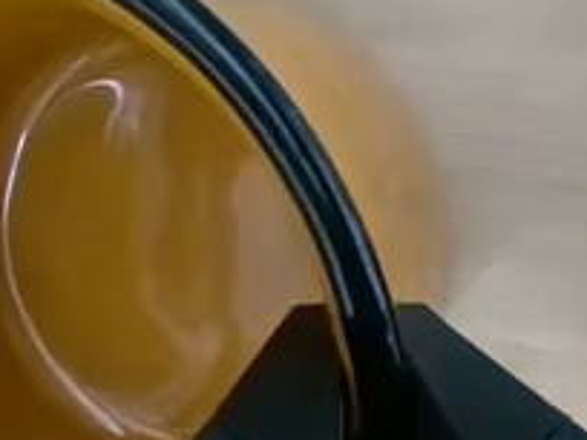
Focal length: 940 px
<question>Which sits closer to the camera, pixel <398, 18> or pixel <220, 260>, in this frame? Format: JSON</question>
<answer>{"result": "pixel <220, 260>"}</answer>
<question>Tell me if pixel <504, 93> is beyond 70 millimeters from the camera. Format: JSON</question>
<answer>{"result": true}</answer>
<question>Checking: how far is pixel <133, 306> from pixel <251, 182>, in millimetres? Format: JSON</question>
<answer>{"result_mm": 26}</answer>
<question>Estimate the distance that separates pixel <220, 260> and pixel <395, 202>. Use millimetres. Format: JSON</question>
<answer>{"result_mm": 51}</answer>
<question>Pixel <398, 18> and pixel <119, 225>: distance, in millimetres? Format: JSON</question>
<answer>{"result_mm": 67}</answer>
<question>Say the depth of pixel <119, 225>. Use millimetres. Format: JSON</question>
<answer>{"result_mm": 139}</answer>
